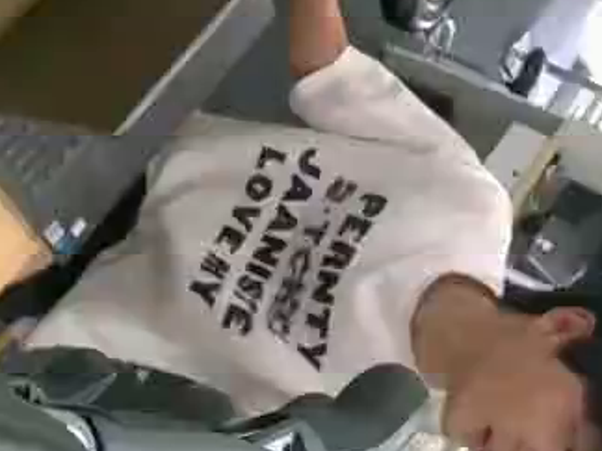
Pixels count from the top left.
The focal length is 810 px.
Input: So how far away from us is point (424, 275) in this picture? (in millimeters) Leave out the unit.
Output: 853
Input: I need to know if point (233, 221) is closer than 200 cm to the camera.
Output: Yes
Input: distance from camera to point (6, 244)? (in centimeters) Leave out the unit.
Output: 68.6
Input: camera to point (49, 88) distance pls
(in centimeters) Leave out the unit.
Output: 44.2
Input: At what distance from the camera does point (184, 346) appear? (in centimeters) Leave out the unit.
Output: 91.5
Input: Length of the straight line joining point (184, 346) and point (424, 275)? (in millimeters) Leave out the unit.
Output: 279
